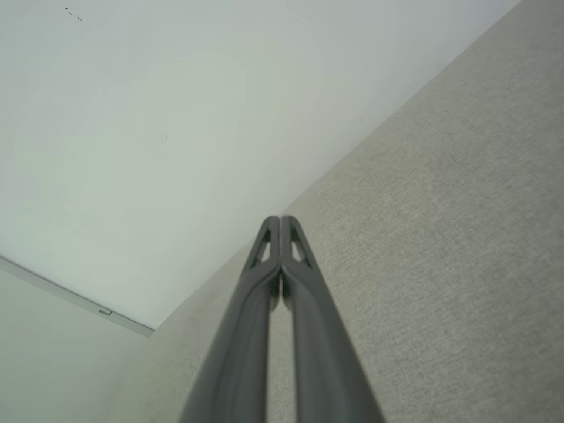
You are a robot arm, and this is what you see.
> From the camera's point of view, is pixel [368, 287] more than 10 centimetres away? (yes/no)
Yes.
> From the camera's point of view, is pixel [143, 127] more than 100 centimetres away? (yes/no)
No.
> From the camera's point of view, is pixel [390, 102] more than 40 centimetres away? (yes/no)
Yes.
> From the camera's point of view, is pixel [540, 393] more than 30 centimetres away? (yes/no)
No.
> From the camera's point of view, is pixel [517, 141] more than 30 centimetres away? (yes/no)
No.
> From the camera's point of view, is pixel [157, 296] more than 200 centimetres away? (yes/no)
No.
